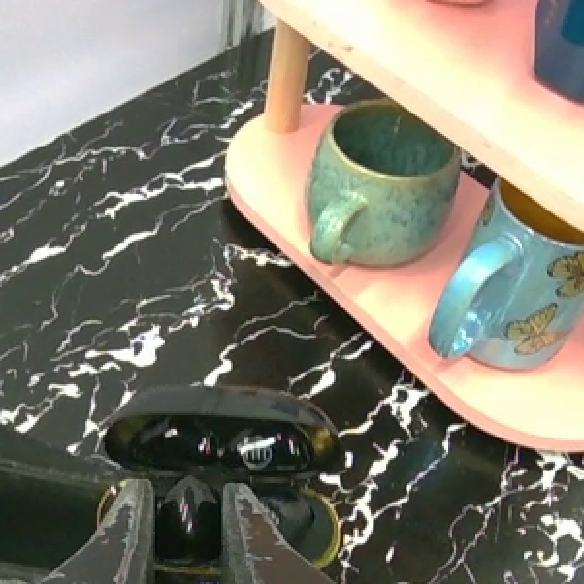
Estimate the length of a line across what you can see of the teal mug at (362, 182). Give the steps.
Physical span: about 9.8 cm
Endpoints: (309, 182), (456, 182)
Span in the image = 456 - 309 = 147 px
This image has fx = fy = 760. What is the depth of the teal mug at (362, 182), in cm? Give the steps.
Distance from the camera = focal length * physical span / span in the image = 760 * 9.8 / 147 = 50.7 cm
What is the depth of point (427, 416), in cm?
52.1
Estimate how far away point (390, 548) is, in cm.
46.3
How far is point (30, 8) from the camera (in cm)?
63.5
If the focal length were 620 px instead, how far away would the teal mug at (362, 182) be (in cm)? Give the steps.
Distance from the camera = focal length * physical span / span in the image = 620 * 9.8 / 147 = 41.3 cm
